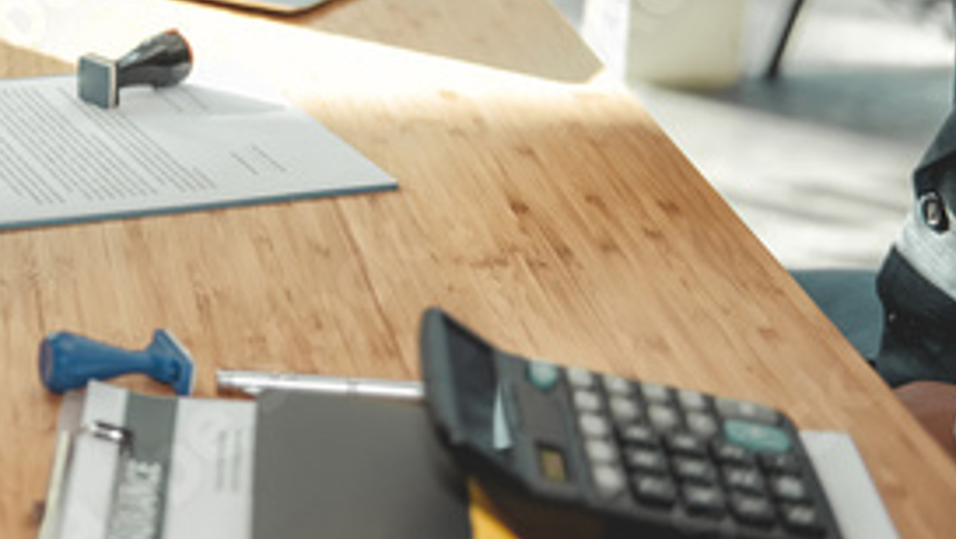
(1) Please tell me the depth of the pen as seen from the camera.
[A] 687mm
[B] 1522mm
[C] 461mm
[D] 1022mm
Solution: [D] 1022mm
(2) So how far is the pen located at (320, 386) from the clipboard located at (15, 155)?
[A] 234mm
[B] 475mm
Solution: [A] 234mm
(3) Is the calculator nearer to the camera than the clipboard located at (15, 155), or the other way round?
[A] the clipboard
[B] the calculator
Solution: [B] the calculator
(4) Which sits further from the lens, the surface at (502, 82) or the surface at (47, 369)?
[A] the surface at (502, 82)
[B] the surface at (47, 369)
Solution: [A] the surface at (502, 82)
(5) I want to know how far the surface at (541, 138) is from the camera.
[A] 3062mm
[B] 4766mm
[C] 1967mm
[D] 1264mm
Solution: [D] 1264mm
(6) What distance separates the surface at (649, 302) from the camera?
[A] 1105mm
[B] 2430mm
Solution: [A] 1105mm
